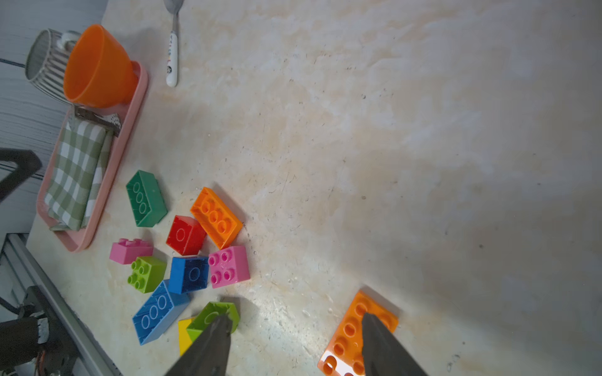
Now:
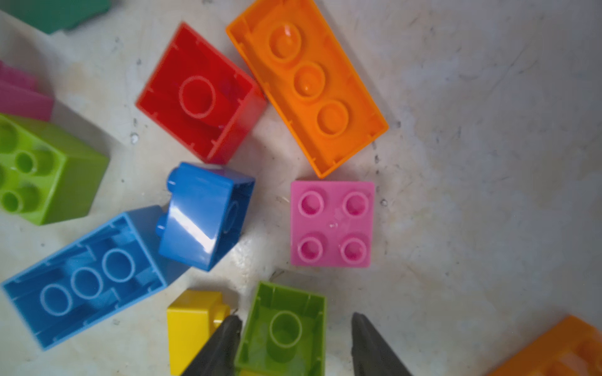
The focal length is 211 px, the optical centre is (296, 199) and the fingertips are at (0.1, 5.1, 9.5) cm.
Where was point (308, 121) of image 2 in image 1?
[217, 229]
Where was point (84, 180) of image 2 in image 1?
[157, 273]
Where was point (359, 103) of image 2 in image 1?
[232, 217]
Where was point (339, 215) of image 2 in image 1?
[221, 262]
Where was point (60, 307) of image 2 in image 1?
[146, 325]
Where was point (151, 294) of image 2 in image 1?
[169, 311]
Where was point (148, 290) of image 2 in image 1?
[169, 310]
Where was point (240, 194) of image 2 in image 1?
[198, 264]
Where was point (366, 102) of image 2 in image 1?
[231, 217]
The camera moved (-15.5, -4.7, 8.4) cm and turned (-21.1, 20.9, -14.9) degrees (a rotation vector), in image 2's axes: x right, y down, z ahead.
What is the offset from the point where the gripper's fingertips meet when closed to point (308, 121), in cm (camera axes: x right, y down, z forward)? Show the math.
In image 1: (217, 229)
Lens distortion: small
Corrected for the turn = (217, 229) rotated by (21.1, -20.9, 14.9) degrees = (109, 107)
Disparity in x = 109 - 308 = -199 px
Pixels from centre = 109 - 296 = -187 px
Depth = (focal length * move right - pixels from centre * move ahead) / disparity = (211 * (-15.5) - (-187) * 8.4) / (-199) = (-3270.5 - (-1570.8)) / (-199) = -1699.7 / (-199) = 8.5 cm
Right of the camera ~ 0.5 cm
Down from the camera ~ -2.9 cm
Offset = (right, down, depth) - fingertips = (0.5, -2.9, 8.5) - (0.1, 5.1, 9.5) = (0.4, -8.0, -1.0) cm
Between the fingers? no
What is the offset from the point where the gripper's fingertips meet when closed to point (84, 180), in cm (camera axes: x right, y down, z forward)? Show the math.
In image 1: (157, 273)
Lens distortion: small
Corrected for the turn = (157, 273) rotated by (21.1, -20.9, 14.9) degrees = (1, 141)
Disparity in x = 1 - 84 = -83 px
Pixels from centre = 1 - 296 = -295 px
Depth = (focal length * move right - pixels from centre * move ahead) / disparity = (211 * (-15.5) - (-295) * 8.4) / (-83) = (-3270.5 - (-2478)) / (-83) = -792.5 / (-83) = 9.5 cm
Right of the camera = (x - centre x) * depth / focal length = (84 - 296) * 9.5 / 211 = -9.5 cm
Down from the camera = (y - centre y) * depth / focal length = (180 - 199) * 9.5 / 211 = -0.9 cm
Offset = (right, down, depth) - fingertips = (-9.5, -0.9, 9.5) - (0.1, 5.1, 9.5) = (-9.6, -6.0, 0.0) cm
Between the fingers? no
